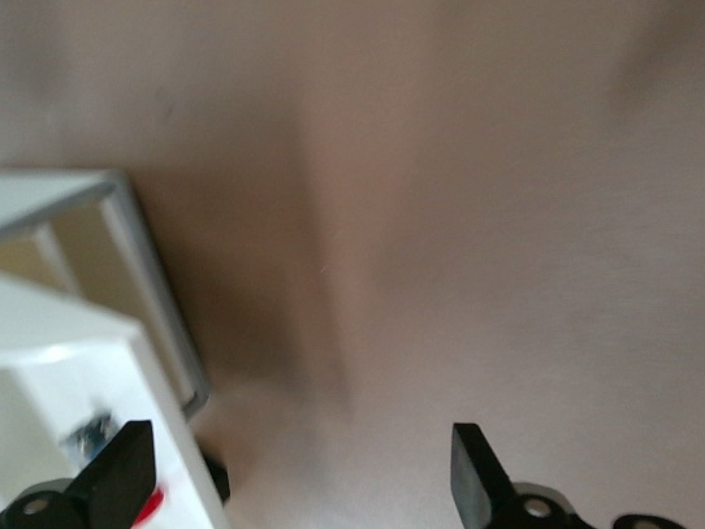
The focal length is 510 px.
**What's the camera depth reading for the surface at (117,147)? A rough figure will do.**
Approximately 0.45 m

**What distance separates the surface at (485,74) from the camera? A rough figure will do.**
Approximately 0.25 m

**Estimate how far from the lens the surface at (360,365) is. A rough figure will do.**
Approximately 0.40 m

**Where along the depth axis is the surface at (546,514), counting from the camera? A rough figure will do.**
Approximately 0.10 m

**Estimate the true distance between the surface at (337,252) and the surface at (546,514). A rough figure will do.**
Approximately 0.27 m

